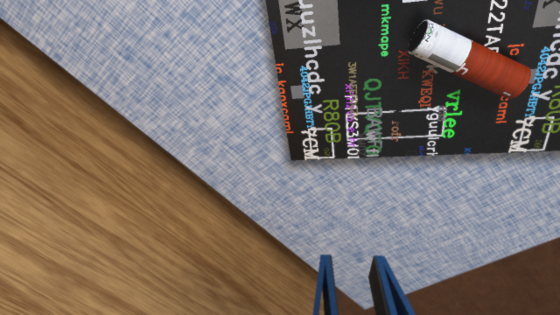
Report the depth value at the surface at (x=513, y=49).
(A) 10 inches
(B) 70 inches
(C) 19 inches
(D) 36 inches
Answer: (A) 10 inches
depth of the battery near (x=469, y=59)
(A) 5 inches
(B) 9 inches
Answer: (B) 9 inches
Tell me the distance from the viewpoint to the book near (x=404, y=95).
(A) 11 inches
(B) 23 inches
Answer: (A) 11 inches
Which has the larger distance to the camera, the surface at (x=416, y=197) or the surface at (x=328, y=15)?
(A) the surface at (x=416, y=197)
(B) the surface at (x=328, y=15)
Answer: (A) the surface at (x=416, y=197)
Is the surface at (x=468, y=249) more remote from the camera than the surface at (x=458, y=91)?
(A) Yes
(B) No
Answer: (A) Yes
At what distance from the camera does the surface at (x=170, y=120) appear?
(A) 8 inches
(B) 13 inches
(C) 5 inches
(D) 3 inches
Answer: (B) 13 inches
Along the viewing direction, how far away is the surface at (x=378, y=207)?
(A) 14 inches
(B) 2 inches
(C) 7 inches
(D) 4 inches
Answer: (A) 14 inches
